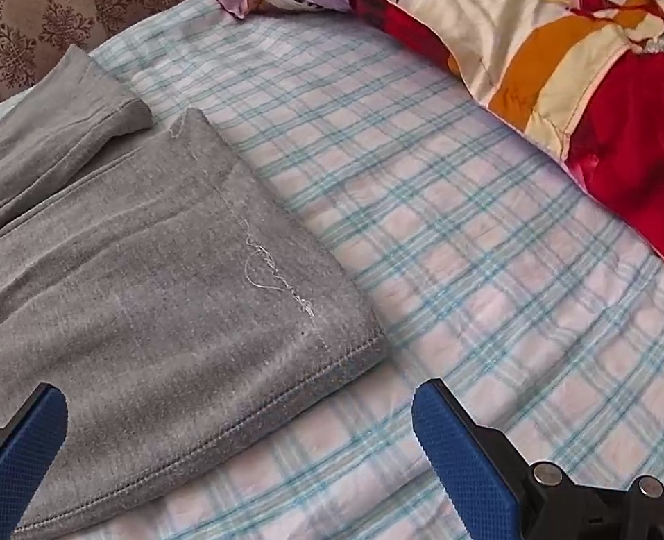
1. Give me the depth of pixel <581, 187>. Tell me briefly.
About 21.8 cm.
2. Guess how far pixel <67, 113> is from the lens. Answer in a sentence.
The camera is 35.3 cm from pixel <67, 113>.
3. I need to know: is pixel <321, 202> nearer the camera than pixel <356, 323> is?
No.
